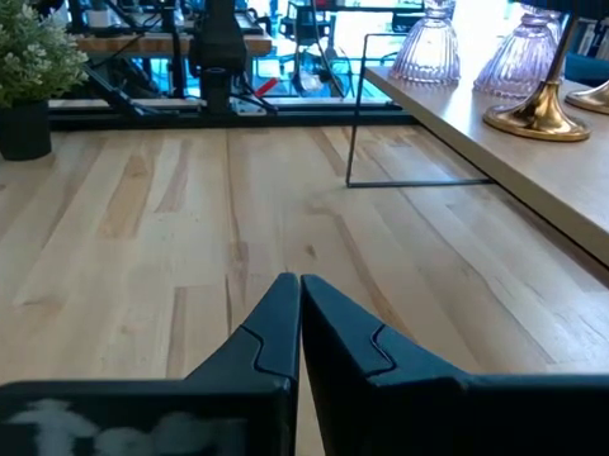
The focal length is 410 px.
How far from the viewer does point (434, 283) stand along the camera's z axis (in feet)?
1.25

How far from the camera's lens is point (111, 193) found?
0.48 metres

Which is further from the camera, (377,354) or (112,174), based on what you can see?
(112,174)

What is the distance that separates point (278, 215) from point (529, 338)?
0.26 metres

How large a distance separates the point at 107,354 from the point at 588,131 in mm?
361

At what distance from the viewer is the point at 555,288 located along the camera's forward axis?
1.263ft

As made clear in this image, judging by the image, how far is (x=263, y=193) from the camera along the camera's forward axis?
504mm

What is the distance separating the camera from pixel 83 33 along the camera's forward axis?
1.52 metres

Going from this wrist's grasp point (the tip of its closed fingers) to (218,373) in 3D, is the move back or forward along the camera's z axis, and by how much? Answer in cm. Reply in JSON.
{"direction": "back", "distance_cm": 5.1}

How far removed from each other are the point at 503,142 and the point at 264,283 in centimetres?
21.1

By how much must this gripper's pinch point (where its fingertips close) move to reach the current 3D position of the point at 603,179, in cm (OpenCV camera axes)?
(15.4, -4.3, 11.7)

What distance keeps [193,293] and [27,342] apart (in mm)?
127

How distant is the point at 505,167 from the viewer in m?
0.24

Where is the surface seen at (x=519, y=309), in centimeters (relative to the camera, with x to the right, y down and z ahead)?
(17.7, 6.8, 35.7)

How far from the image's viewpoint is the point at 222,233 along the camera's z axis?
16.68 inches

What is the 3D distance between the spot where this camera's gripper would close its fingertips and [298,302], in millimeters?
22

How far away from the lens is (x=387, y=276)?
15.03 inches

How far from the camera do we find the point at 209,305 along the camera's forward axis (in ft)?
1.09

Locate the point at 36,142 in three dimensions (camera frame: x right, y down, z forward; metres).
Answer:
(-0.374, -0.119, 0.541)

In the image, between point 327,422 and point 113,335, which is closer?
point 327,422

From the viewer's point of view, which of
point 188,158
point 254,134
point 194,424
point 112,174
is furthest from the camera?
point 254,134

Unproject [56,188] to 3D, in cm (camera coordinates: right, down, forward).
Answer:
(-30.6, -4.9, 48.2)

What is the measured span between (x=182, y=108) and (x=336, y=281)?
0.49 metres

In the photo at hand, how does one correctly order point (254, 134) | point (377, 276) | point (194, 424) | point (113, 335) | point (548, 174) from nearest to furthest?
point (194, 424)
point (548, 174)
point (113, 335)
point (377, 276)
point (254, 134)

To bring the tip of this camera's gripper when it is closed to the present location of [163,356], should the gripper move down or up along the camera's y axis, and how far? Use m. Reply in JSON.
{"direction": "down", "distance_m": 0.073}

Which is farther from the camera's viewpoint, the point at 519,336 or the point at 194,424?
the point at 519,336

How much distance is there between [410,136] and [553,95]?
17.23 inches
